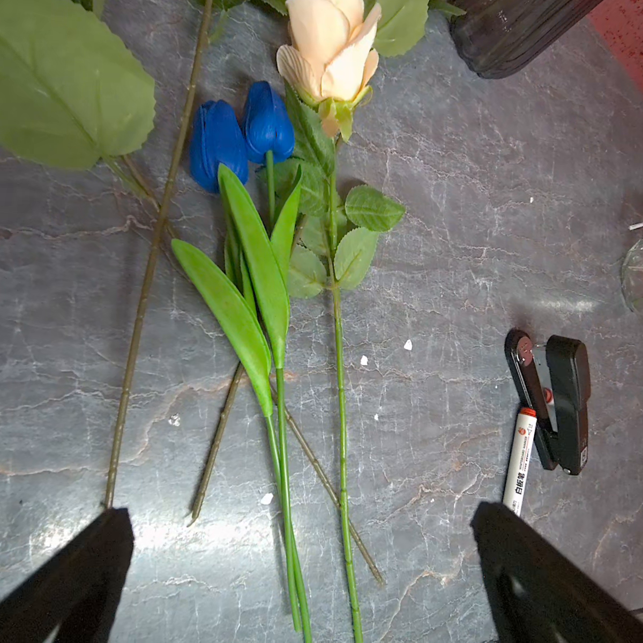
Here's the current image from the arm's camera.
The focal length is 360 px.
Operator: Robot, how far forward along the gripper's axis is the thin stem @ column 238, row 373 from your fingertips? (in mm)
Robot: 128 millimeters.
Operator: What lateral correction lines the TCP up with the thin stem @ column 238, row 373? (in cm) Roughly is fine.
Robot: 4 centimeters left or so.
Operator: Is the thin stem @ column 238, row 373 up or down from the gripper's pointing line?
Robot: Move the gripper down.
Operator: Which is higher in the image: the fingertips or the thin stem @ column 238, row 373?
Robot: In the image, the thin stem @ column 238, row 373 appears higher than the fingertips.
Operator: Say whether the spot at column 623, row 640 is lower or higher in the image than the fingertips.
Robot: In the image, the spot at column 623, row 640 appears lower than the fingertips.
